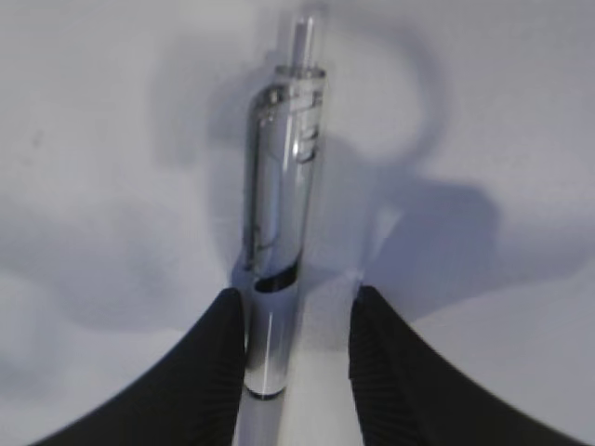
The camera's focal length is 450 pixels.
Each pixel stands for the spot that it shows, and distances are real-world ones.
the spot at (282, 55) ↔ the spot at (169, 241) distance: 5.4 cm
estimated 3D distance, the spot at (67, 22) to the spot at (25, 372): 10.0 cm
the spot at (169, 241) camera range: 11.7 cm
